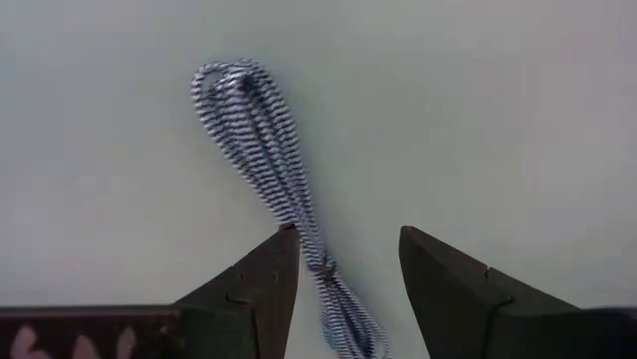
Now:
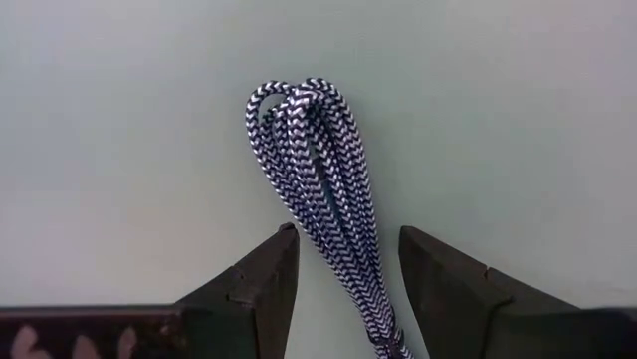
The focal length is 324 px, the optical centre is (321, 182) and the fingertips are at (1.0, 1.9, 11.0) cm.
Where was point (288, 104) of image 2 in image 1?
[225, 79]
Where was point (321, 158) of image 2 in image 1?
[257, 122]
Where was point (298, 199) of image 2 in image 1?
[244, 162]
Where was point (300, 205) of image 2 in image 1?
[246, 167]
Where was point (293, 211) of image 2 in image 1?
[245, 176]
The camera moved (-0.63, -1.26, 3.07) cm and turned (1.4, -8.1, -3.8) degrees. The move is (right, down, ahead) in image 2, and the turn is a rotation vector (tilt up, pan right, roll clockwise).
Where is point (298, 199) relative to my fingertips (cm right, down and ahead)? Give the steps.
In image 1: (244, 162)
Lens distortion: small
Corrected for the turn = (244, 162) rotated by (-1.4, 8.1, 3.8) degrees = (292, 167)
Parallax in y = 167 - 199 = -32 px
Pixels from centre = 167 - 182 = -15 px
Depth = (focal length * move down - pixels from centre * move ahead) / parallax = (324 * (-1.26) - (-15) * 3.07) / (-32) = (-408.24 - (-46.05)) / (-32) = -362.19 / (-32) = 11.3 cm
Right of the camera = (x - centre x) * depth / focal length = (298 - 321) * 11.3 / 324 = -0.8 cm
Down from the camera = (y - centre y) * depth / focal length = (199 - 182) * 11.3 / 324 = 0.6 cm
From the fingertips = (right, down, depth) - fingertips = (-0.8, 0.6, 11.3) - (1.0, 1.9, 11.0) = (-1.8, -1.3, 0.3) cm
Between the fingers? maybe
